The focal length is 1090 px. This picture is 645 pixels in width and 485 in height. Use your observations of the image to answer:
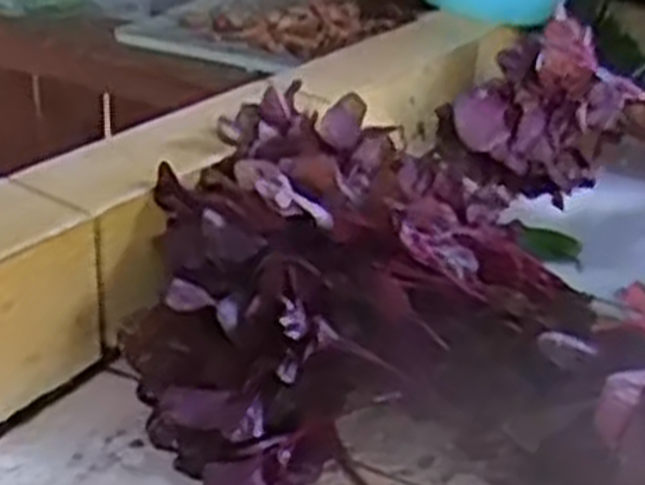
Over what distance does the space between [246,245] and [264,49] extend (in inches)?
32.15

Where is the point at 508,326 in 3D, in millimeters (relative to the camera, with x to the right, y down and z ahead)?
(165, 74, 953)

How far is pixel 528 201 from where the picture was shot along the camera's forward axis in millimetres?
1286

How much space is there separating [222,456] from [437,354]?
21.5 cm

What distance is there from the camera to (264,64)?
5.486ft

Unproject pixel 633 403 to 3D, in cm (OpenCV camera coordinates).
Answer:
(16.7, 8.6, 57.1)

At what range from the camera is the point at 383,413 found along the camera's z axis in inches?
34.70

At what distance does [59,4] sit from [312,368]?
3.660ft

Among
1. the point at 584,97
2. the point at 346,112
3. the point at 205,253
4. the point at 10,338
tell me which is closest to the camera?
the point at 10,338

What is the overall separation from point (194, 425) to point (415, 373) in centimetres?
19.4

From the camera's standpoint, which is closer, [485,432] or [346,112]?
[485,432]

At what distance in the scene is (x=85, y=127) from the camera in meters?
2.594

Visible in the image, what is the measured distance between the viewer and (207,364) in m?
0.840

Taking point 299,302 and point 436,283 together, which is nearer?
point 299,302

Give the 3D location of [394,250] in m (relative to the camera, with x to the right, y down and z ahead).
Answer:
(0.062, 0.007, 0.933)

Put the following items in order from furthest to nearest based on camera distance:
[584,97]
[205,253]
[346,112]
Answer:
1. [584,97]
2. [346,112]
3. [205,253]

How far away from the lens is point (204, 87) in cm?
169.5

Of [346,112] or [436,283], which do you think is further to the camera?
[346,112]

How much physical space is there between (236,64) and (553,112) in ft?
2.060

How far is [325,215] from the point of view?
2.974ft

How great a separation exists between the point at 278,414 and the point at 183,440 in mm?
77

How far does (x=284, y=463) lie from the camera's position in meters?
0.803

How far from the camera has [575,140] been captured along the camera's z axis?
3.868ft
